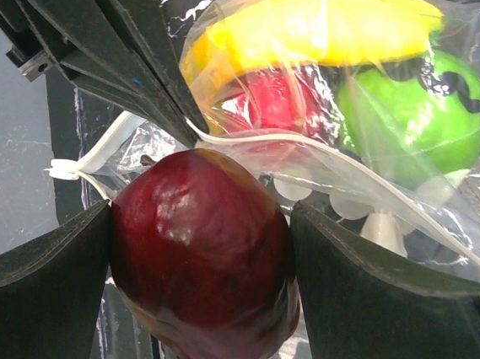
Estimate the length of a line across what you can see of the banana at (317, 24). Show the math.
Physical span ≈ 13.4 cm
Edge pixels: (192, 45), (435, 6)
Span in pixels = √((435 − 192)² + (45 − 6)²) = 246 px
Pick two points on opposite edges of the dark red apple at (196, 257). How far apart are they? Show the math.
Physical span ≈ 6.5 cm
Edge pixels: (111, 266), (293, 247)
Span in pixels = √((293 − 111)² + (266 − 247)²) = 183 px
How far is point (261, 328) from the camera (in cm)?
12.2
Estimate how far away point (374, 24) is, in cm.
17.5
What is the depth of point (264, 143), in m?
0.176
